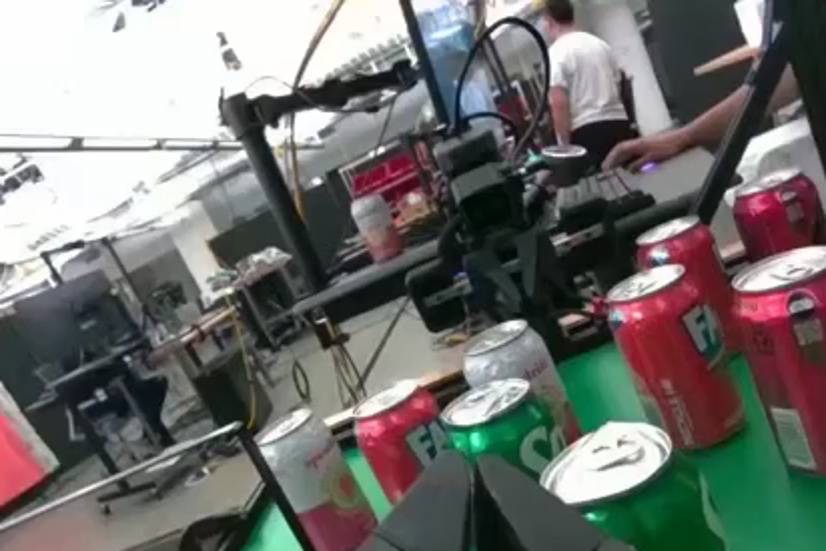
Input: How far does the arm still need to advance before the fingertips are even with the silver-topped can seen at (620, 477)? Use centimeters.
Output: approx. 11.1 cm
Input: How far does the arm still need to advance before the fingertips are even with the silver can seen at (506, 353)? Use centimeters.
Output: approx. 35.2 cm
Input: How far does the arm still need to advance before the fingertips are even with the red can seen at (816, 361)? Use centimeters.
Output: approx. 22.2 cm
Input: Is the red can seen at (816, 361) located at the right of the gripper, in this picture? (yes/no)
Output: yes
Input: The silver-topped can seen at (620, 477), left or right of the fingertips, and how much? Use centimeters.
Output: right: 6.5 cm
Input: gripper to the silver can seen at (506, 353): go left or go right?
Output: right
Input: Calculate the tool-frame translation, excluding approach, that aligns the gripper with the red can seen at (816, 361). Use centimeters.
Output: right: 20.1 cm, down: 5.7 cm
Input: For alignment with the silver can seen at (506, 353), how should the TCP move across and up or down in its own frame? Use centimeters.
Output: right: 5.8 cm, down: 9.7 cm
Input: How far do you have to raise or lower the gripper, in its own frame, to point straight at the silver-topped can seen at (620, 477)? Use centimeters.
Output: down: 6.3 cm
